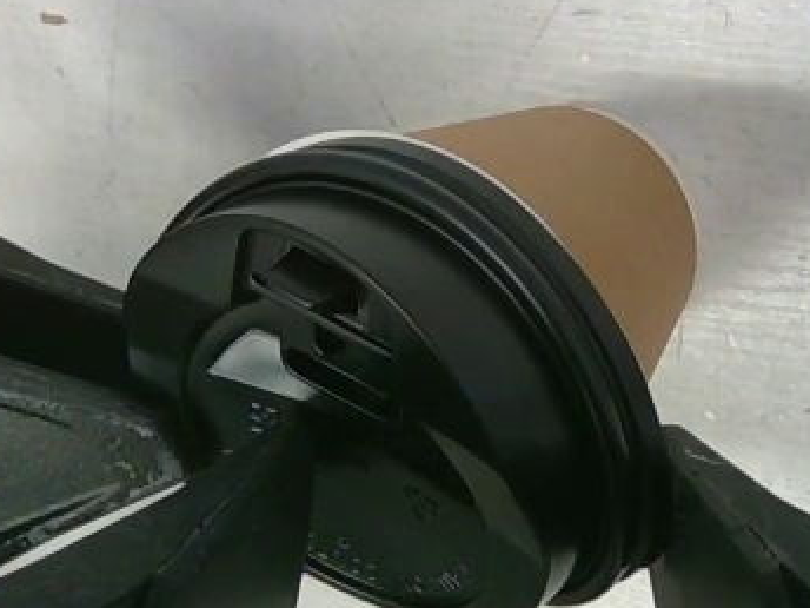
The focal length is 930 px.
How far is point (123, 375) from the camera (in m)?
0.172
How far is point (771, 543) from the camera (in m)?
0.092
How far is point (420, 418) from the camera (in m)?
0.123
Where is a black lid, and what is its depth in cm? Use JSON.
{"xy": [359, 274], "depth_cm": 11.8}
